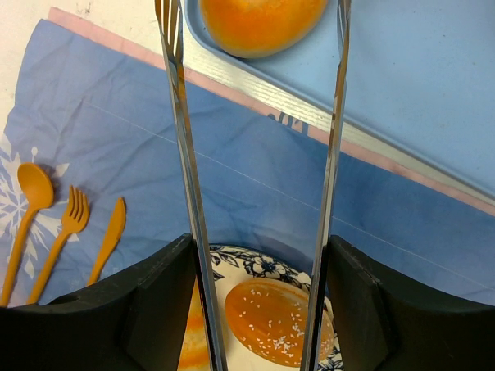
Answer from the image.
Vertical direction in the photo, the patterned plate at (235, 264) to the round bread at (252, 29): up.
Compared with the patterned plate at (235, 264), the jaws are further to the right in the image.
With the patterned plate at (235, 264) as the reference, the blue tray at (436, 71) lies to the right in the picture.
